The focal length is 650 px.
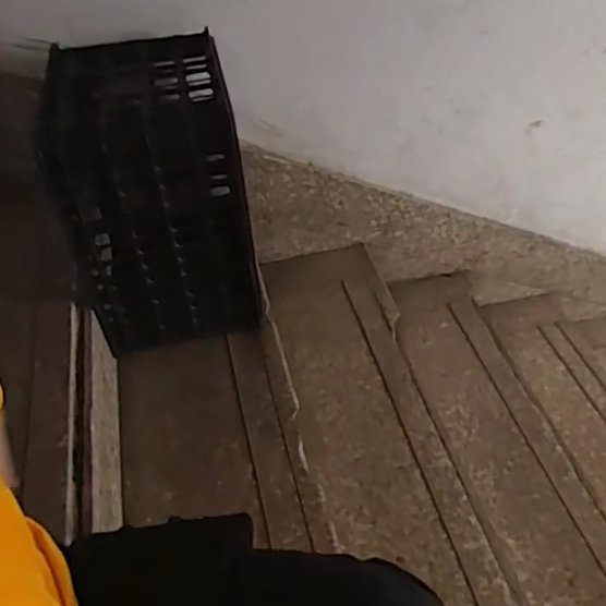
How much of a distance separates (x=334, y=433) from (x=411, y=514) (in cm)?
22.4

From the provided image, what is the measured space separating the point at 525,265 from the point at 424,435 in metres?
0.91

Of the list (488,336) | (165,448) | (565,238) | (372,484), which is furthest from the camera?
(565,238)

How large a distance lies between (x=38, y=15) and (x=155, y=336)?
2.031ft

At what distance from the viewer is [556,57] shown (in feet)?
4.90

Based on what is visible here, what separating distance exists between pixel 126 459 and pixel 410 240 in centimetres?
98.7

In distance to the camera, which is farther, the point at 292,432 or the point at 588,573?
the point at 588,573

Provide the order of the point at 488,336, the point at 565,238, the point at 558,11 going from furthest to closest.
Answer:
the point at 565,238
the point at 488,336
the point at 558,11

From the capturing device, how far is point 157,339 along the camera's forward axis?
1.20 metres

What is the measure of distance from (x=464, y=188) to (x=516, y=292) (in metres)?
0.53

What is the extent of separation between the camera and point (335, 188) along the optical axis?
1552mm

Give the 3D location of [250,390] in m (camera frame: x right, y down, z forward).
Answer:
(-0.092, 0.152, 1.124)

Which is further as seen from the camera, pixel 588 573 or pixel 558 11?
pixel 558 11

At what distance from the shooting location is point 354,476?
1.19 metres

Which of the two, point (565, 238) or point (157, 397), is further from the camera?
point (565, 238)

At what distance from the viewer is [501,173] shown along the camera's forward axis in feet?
5.53

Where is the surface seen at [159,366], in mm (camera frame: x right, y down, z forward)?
(-263, 117, 1189)

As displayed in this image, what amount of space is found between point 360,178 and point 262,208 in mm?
255

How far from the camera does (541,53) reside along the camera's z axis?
58.55 inches

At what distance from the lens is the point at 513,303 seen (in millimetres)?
2028

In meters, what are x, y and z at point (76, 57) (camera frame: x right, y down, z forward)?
(-0.402, -0.437, 1.151)

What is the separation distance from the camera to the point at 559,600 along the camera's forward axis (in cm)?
116.3

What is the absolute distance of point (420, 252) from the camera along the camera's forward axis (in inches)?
70.18
